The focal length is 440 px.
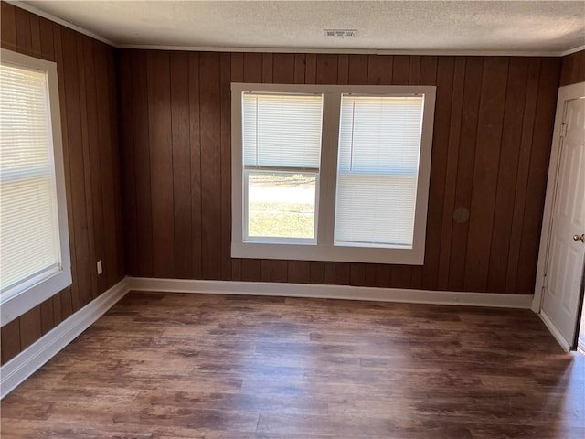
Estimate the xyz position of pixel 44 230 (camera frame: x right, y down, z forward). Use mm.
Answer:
(-1695, 78, 3021)

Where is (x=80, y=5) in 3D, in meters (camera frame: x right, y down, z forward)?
(-1.28, -1.29, 2.67)

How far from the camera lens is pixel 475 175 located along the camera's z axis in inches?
158

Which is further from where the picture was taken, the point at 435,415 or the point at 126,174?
the point at 126,174

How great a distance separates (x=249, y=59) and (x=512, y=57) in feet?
7.49

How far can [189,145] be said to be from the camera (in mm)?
4137

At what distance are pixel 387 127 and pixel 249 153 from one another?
4.22ft

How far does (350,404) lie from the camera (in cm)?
267

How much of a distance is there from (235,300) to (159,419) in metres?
1.79

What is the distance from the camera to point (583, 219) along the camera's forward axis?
3297 mm

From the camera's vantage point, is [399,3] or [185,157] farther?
[185,157]

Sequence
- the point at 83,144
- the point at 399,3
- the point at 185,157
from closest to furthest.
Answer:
1. the point at 399,3
2. the point at 83,144
3. the point at 185,157

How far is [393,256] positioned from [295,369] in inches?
64.4

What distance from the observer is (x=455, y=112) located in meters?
3.93

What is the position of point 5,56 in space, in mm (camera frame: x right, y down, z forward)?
(-1644, -933, 2529)

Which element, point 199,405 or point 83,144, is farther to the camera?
point 83,144

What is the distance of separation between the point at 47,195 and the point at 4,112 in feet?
2.07

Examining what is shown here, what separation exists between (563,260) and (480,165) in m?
1.05

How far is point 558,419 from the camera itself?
2568 mm

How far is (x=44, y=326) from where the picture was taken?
3.04 metres

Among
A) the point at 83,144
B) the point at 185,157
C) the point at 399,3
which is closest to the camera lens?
the point at 399,3

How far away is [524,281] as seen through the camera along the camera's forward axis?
416 cm

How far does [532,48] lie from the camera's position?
3625mm
